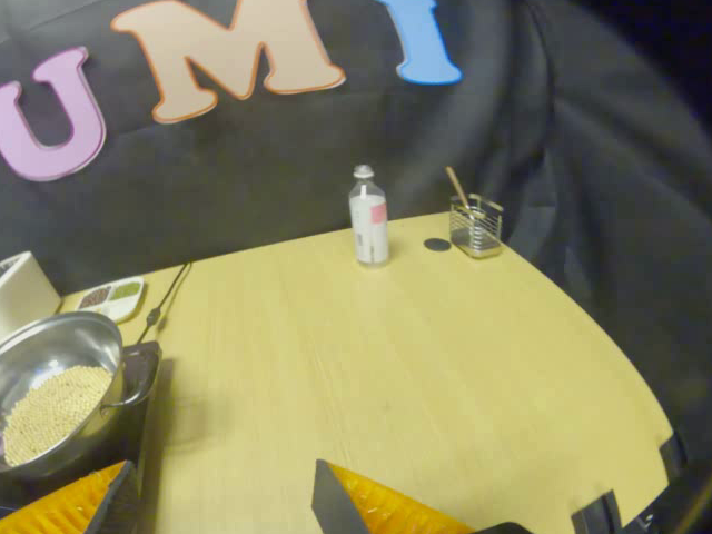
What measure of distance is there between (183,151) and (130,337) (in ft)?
1.321

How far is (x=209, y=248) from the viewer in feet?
2.313

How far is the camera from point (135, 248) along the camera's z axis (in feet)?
2.091

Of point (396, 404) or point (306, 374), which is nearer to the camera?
point (396, 404)

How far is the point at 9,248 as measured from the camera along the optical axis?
49.9 centimetres

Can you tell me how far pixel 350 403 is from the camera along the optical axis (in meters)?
0.378

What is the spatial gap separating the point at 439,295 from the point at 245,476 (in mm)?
416

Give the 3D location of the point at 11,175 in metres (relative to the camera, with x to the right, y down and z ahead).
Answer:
(-0.640, -0.261, 0.443)

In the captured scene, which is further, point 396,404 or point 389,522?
point 396,404

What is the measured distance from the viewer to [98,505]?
0.067m

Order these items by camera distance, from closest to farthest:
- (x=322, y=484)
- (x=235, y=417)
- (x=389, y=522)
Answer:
(x=389, y=522)
(x=322, y=484)
(x=235, y=417)

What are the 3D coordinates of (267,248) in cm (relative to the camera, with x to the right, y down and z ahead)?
(-18.7, -4.6, 74.8)

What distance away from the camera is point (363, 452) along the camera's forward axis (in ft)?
1.045

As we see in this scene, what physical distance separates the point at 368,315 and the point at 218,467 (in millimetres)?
320

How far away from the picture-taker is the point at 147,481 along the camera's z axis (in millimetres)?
257

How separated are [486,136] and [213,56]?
0.617 meters

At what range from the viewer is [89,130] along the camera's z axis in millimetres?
485
